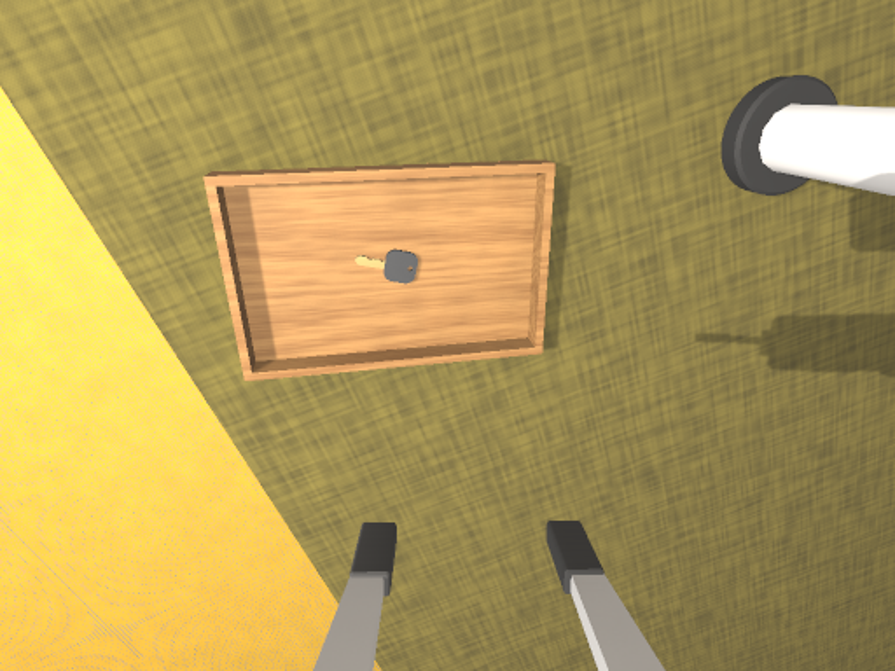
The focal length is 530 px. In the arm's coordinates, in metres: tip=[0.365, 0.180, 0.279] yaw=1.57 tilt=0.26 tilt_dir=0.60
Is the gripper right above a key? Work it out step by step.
Key: pixel (394, 264)
Going straight down, the gripper lands at: (392, 251)
Error right in the image ≈ 0.001 m
Error up in the image ≈ -0.011 m
Image right, in the arm's axes = (cos(yaw), sin(yaw)) = (cos(1.57), sin(1.57)) = (0.001, 1.000)
Image up, in the arm's axes = (-sin(yaw), cos(yaw)) = (-1.000, 0.001)
Move = error right × image right + error up × image up = 0.001 × (0.001, 1.000) + (-0.011) × (-1.000, 0.001) = (0.011, 0.001) m
Goal = tip + move = (0.365, 0.180) + (0.011, 0.001) = (0.376, 0.181) m
Length of the move = √(0.011² + 0.001²) = 0.011 m
Lined up (within 0.02 m)? 0.011 < 0.02, so yes
